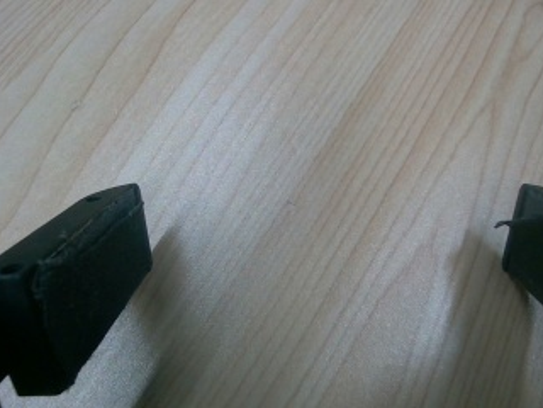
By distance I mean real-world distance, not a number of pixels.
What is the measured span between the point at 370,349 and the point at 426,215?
1.52 inches

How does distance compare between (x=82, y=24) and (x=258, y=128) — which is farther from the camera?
(x=82, y=24)

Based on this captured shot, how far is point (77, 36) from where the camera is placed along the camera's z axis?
0.132 m

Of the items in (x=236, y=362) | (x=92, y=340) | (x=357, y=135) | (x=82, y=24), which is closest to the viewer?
(x=92, y=340)

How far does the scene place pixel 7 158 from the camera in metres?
0.114

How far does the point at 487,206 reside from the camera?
0.097m

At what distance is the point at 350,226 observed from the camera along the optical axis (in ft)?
0.322

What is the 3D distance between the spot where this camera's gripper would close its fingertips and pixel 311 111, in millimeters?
31

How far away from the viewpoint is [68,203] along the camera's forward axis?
10.7cm

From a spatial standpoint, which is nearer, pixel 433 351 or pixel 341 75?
pixel 433 351

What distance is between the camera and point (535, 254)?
0.073 m

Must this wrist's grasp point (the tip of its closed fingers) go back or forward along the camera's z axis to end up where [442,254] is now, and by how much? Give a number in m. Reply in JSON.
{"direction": "back", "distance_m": 0.017}

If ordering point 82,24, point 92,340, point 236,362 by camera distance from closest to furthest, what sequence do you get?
point 92,340, point 236,362, point 82,24

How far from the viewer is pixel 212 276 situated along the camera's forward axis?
9.6 cm

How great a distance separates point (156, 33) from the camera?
131 millimetres

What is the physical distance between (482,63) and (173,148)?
0.341 feet

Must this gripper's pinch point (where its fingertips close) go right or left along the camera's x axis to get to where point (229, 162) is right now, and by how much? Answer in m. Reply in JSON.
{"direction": "left", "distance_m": 0.031}

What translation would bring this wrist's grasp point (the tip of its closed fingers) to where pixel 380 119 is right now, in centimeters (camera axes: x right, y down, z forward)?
(1.5, -2.8, 0.0)

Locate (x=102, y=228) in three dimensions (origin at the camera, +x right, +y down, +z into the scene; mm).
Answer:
(-32, 5, 73)

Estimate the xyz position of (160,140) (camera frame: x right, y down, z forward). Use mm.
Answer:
(-33, -19, 113)

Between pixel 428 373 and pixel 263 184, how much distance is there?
0.063m

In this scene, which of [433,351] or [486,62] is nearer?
[433,351]

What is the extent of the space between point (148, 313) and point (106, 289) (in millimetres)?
24

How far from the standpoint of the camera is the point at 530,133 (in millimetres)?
106

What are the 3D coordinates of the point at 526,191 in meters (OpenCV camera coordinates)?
(0.057, -0.003, 0.077)

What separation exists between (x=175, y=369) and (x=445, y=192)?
0.274ft

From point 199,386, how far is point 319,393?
0.028 m
